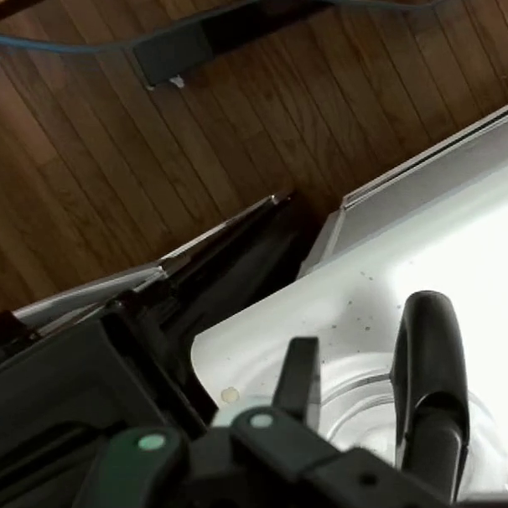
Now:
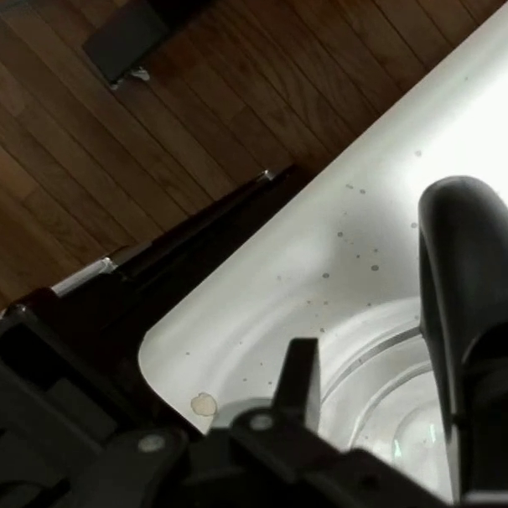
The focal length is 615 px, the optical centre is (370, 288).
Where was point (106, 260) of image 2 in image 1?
[159, 268]
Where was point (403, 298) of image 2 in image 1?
[382, 351]
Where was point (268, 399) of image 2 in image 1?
[269, 397]
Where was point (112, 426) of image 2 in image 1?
[161, 397]
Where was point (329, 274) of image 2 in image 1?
[336, 326]
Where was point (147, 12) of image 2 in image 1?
[197, 35]
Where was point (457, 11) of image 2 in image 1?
[464, 92]
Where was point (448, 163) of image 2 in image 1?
[429, 272]
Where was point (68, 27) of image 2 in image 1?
[120, 24]
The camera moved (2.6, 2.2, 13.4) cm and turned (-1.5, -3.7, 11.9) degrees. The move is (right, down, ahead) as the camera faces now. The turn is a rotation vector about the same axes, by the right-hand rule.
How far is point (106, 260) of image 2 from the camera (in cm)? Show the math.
Same point in image 1: (159, 268)
Lens distortion: small
With the camera's turn undone = (159, 268) rotated by (1.5, 3.7, -11.9) degrees = (201, 292)
Shift in x = 201 - 106 = 95 px
Pixels from centre = 201 - 370 = -169 px
Depth = (focal length * move right - pixels from centre * move ahead) / shift = (615 * 2.6 - (-169) * 13.4) / 95 = (1599 - (-2264.6)) / 95 = 3863.6 / 95 = 40.7 cm
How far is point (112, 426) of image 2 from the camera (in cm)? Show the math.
Same point in image 1: (161, 397)
Lens distortion: small
With the camera's turn undone = (161, 397) rotated by (1.5, 3.7, -11.9) degrees = (230, 414)
Shift in x = 230 - 112 = 118 px
Pixels from centre = 230 - 370 = -140 px
Depth = (focal length * move right - pixels from centre * move ahead) / shift = (615 * 2.6 - (-140) * 13.4) / 118 = (1599 - (-1876)) / 118 = 3475 / 118 = 29.4 cm
